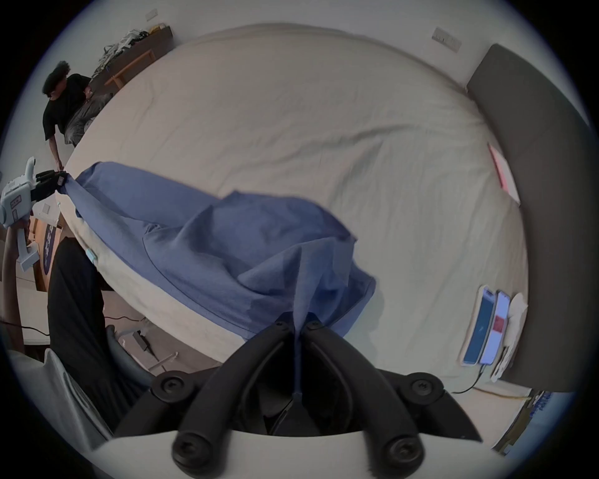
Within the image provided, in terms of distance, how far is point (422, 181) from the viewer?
25.3 centimetres

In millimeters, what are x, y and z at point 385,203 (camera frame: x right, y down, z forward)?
(127, -53, 239)

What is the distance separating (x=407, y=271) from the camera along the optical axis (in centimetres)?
21.8

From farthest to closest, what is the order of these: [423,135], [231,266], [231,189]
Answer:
[423,135] > [231,189] > [231,266]

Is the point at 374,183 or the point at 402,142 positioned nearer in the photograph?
the point at 374,183

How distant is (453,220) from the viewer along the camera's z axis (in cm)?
23.8

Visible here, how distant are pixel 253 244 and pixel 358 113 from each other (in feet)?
1.06

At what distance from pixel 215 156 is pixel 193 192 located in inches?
2.83

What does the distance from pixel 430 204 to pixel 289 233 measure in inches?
9.49

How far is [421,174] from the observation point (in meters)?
0.26

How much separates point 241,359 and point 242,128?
33.3 centimetres

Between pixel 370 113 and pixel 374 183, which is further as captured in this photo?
pixel 370 113

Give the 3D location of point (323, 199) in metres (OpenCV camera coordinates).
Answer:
(0.033, -0.055, 0.236)

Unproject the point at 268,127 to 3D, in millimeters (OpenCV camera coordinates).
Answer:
(-54, -198, 267)

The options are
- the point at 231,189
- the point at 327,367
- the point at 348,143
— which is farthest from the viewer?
the point at 348,143

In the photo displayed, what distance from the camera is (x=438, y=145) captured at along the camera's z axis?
28.2 cm

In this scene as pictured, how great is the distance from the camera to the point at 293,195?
0.23m

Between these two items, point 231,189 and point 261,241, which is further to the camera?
point 231,189

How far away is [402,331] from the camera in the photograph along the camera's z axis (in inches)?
7.83

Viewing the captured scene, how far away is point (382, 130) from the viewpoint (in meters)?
0.28

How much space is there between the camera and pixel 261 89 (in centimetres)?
30.0

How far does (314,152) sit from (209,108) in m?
0.27

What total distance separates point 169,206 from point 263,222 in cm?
15.6
